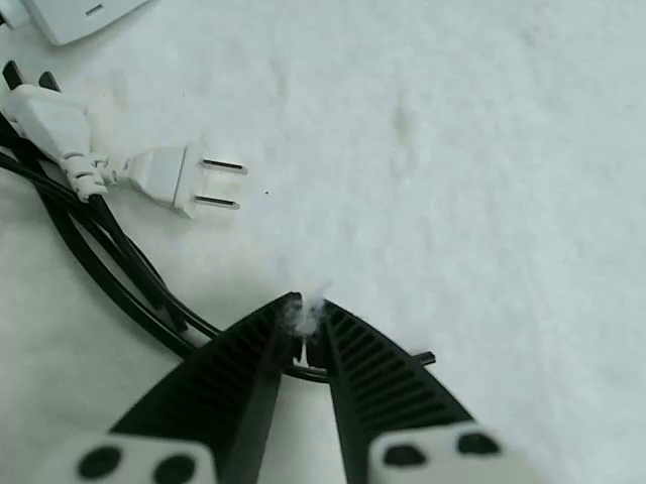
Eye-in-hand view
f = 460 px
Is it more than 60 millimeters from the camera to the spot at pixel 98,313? yep
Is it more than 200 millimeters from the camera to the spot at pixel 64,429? nope
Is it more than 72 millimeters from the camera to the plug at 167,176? yep
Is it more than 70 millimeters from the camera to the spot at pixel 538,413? yep
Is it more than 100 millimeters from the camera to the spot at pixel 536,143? yep
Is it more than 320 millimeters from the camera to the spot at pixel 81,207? nope
